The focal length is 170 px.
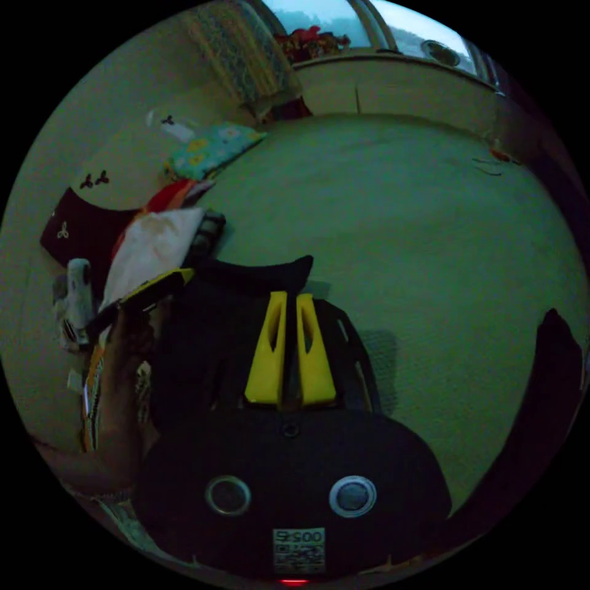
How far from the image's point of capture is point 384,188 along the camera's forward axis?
0.314 metres

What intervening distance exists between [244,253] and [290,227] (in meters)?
0.114

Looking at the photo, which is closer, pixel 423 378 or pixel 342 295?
pixel 423 378

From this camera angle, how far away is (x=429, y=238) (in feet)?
0.771

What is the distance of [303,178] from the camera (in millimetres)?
419

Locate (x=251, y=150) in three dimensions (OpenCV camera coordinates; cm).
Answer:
(-26.6, -87.3, 75.8)

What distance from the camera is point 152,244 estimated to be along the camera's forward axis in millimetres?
320

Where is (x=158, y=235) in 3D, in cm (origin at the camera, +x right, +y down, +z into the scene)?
(-33.9, -15.8, 32.2)

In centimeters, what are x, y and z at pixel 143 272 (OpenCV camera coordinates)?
(-35.7, -6.4, 30.3)

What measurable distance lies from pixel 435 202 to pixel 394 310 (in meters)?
0.278

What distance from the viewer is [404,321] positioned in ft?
0.671

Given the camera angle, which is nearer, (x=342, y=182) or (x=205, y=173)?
(x=342, y=182)

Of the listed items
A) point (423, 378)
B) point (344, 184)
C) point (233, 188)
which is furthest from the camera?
point (233, 188)

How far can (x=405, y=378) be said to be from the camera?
0.582ft

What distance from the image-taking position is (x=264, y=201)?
0.423 m

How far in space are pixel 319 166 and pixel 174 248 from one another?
0.462 meters

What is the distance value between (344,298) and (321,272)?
0.197ft

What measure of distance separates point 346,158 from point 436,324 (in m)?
0.531

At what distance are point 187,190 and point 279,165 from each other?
0.454 meters

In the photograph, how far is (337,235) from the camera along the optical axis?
297 mm

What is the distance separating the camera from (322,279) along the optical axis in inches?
10.60

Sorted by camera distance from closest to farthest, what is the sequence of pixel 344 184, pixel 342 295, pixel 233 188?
pixel 342 295 < pixel 344 184 < pixel 233 188
